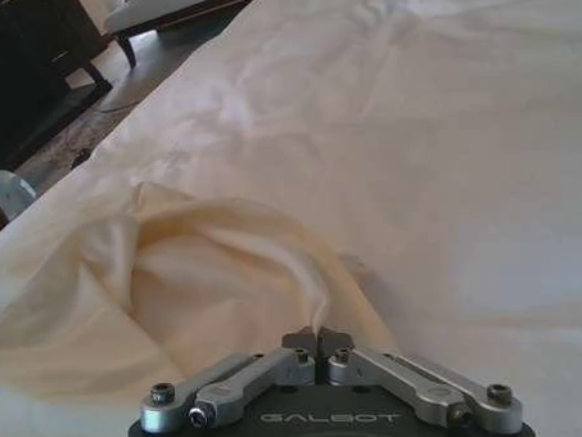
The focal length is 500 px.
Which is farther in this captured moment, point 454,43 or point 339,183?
point 454,43

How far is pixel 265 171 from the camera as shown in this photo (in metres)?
0.465

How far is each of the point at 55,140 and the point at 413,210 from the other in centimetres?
323.6

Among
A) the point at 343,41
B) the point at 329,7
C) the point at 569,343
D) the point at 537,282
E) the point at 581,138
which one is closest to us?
the point at 569,343

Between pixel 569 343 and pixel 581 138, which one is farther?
pixel 581 138

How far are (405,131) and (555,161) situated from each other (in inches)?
5.05

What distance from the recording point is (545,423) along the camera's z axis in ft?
0.694

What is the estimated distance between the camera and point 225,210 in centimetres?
29.3

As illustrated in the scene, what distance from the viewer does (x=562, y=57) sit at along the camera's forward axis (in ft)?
1.388

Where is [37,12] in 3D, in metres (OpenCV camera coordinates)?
(-1.613, -1.316, 3.211)

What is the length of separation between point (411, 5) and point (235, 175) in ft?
1.178

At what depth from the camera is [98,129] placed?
295.9 centimetres

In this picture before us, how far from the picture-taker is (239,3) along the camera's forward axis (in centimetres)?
322.3

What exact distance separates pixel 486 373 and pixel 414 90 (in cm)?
30.6

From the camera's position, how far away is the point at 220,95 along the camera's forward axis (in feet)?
2.171

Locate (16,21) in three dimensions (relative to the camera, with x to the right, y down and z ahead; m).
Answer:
(-1.663, -1.195, 3.047)

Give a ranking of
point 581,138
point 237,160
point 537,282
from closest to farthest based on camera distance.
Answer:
point 537,282 < point 581,138 < point 237,160

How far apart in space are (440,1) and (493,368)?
0.513 m

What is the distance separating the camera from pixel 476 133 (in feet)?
1.273

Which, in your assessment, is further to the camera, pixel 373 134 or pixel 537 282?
pixel 373 134

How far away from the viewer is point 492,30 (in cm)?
50.7

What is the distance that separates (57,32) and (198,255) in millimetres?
3668

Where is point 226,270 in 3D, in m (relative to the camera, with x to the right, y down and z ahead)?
(-0.036, 0.029, 0.281)
